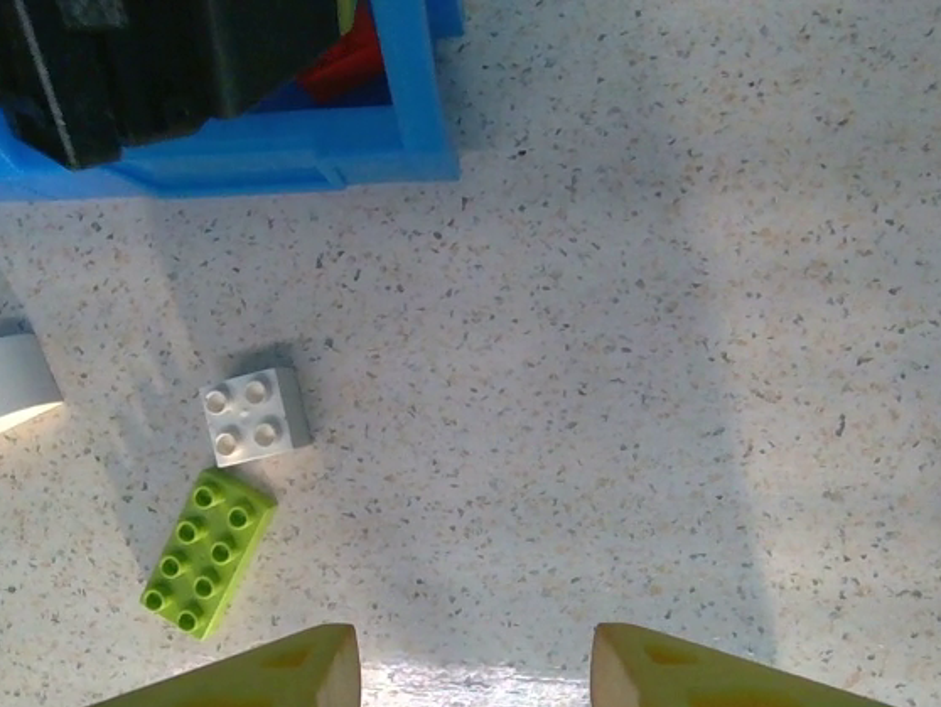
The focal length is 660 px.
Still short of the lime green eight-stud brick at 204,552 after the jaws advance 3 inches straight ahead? yes
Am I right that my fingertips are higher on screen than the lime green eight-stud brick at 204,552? no
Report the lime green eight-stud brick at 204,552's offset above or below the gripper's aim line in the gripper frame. down 0.093 meters
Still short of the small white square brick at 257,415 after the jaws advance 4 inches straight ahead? yes
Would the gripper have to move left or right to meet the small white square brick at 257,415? left
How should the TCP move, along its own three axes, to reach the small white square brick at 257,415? left 0.079 meters, down 0.037 meters, forward 0.150 meters
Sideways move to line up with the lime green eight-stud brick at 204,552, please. left 0.105 meters
